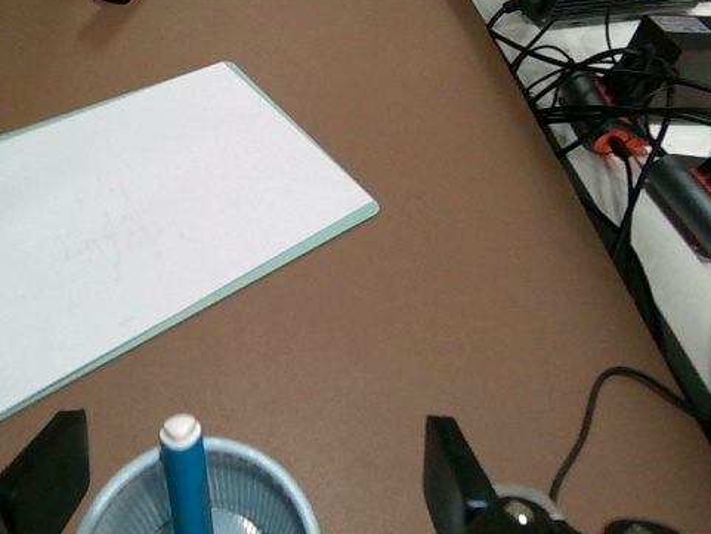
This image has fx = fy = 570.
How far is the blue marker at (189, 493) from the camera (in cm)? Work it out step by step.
Real span ≈ 1.5 cm
Endpoints: (169, 496), (209, 491)
Span in the image = √((209 − 169)² + (496 − 491)²) = 40 px
Distance from the camera = focal length × real span / span in the image = 570 × 1.5 / 40 = 21.4 cm
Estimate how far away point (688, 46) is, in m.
0.516
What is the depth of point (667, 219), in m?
0.489
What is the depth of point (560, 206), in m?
0.473
